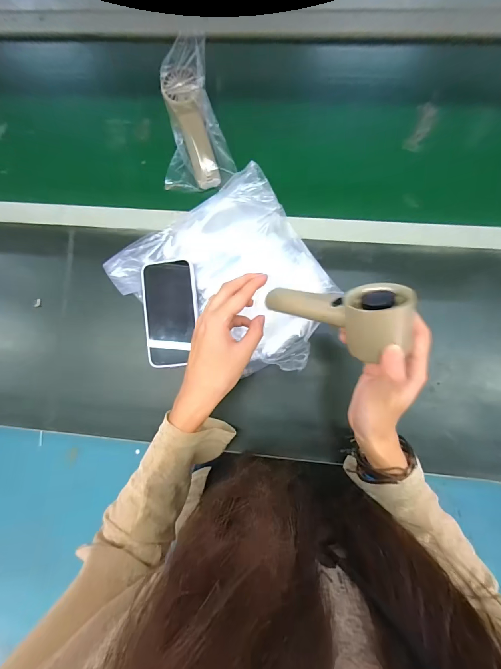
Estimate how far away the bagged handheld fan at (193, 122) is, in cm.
45.4
